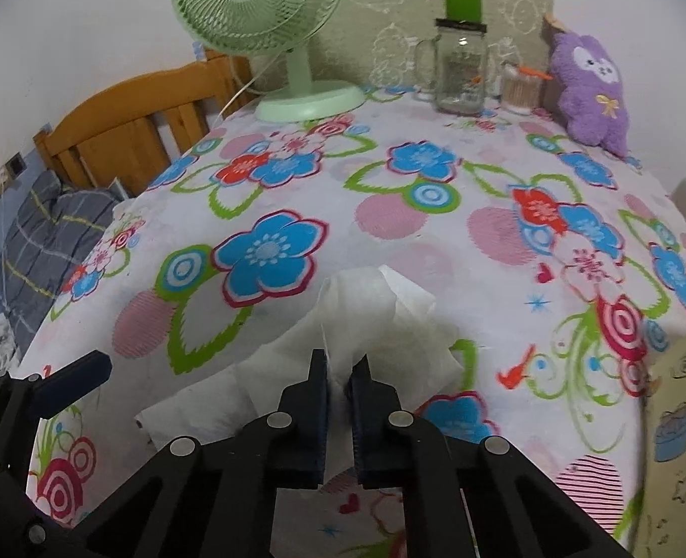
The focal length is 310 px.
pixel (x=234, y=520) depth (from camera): 1.7 inches.
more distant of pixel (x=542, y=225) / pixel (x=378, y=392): Pixel (x=542, y=225).
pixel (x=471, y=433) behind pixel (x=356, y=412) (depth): 1.6 inches.
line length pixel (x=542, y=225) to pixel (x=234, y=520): 10.4 inches.
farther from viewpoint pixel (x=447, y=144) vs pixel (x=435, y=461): Pixel (x=447, y=144).
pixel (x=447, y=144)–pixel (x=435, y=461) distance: 12.9 inches.
